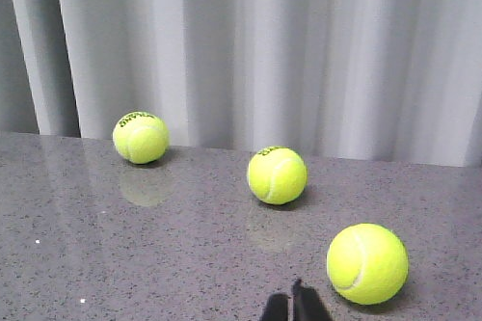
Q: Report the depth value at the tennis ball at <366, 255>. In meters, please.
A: I'd estimate 0.368 m.
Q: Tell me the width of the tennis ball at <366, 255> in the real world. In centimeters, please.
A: That'd be about 6.5 cm.
